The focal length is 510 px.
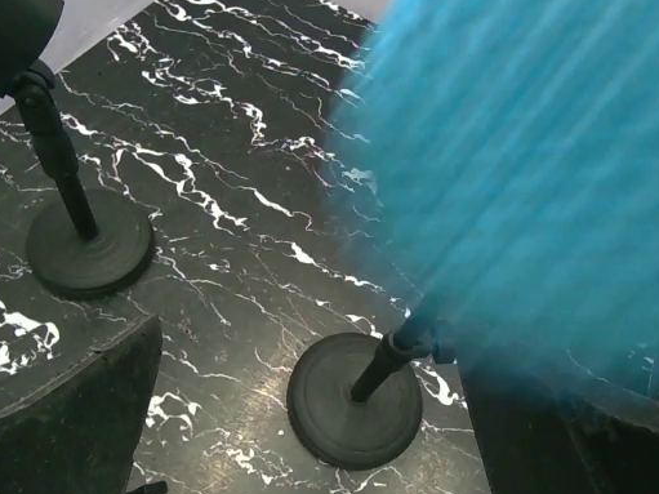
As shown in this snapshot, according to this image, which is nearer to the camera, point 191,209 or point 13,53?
point 13,53

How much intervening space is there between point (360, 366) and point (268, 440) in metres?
0.101

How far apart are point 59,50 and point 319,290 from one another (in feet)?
1.300

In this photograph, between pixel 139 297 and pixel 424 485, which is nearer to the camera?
pixel 424 485

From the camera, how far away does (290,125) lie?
0.583 metres

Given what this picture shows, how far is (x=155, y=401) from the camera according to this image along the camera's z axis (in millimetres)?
398

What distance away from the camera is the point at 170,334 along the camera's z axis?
429 mm

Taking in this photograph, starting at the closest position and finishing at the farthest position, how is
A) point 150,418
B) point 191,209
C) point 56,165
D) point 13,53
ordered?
point 13,53, point 56,165, point 150,418, point 191,209

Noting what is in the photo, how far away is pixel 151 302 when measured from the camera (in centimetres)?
44.1

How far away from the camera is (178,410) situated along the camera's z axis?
1.305ft

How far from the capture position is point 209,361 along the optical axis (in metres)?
0.424

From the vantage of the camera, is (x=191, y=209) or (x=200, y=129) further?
(x=200, y=129)

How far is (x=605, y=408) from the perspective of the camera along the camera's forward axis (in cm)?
8.1

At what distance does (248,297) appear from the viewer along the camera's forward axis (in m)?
0.462

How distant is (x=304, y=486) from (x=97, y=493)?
0.315m

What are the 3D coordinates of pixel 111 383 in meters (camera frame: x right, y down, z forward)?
(-0.049, 0.031, 0.111)

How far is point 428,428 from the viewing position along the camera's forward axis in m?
0.430

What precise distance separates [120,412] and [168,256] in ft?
1.208

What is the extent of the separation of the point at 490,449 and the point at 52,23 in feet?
0.957

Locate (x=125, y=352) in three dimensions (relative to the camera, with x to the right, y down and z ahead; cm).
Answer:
(-4.9, 2.6, 12.0)

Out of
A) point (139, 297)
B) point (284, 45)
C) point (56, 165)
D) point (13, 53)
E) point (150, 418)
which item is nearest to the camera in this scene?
point (13, 53)

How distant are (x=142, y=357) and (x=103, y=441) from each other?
0.028 meters

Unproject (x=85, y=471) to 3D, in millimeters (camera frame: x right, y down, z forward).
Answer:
(-49, 45, 97)
